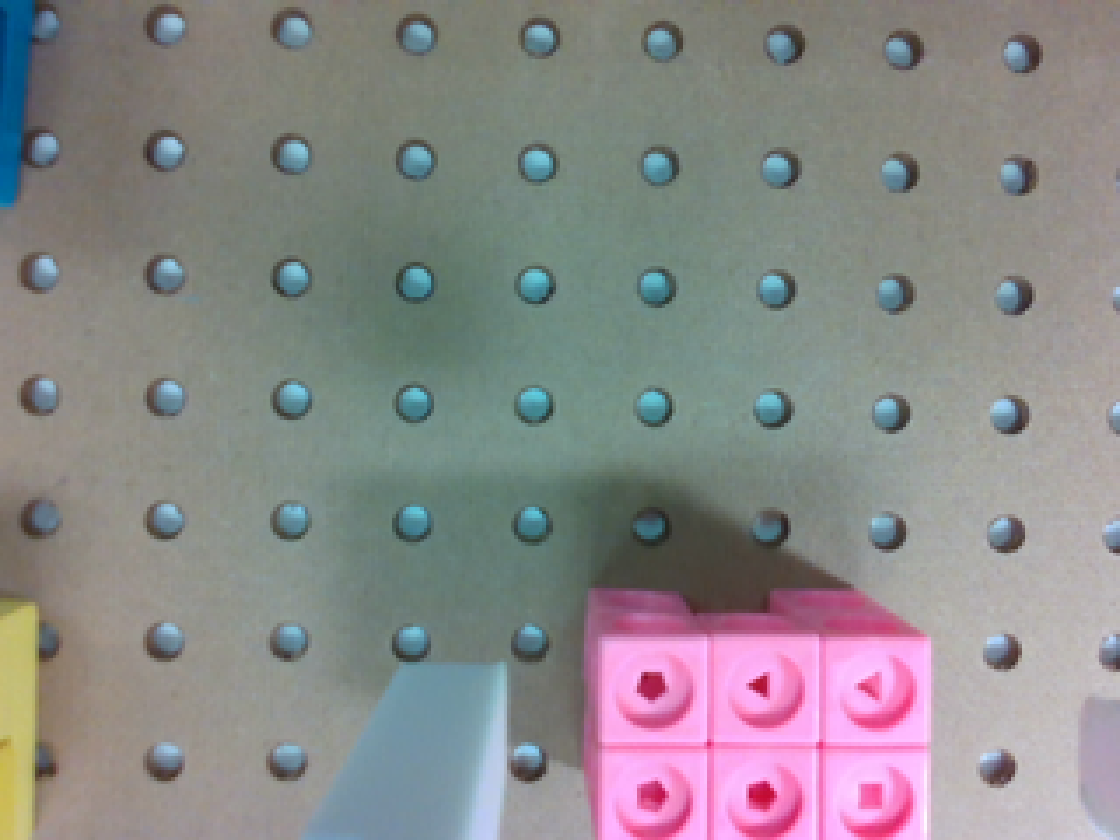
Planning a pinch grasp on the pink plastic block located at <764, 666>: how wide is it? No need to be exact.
My estimate is 0.02 meters.

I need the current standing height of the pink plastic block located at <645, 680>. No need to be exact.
It's 0.04 meters tall.

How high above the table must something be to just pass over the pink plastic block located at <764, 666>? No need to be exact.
It reaches 0.04 meters.

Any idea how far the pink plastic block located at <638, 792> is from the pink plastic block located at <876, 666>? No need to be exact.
Straight line: 0.05 meters.

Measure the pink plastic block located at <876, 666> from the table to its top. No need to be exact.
I'd say 0.04 meters.

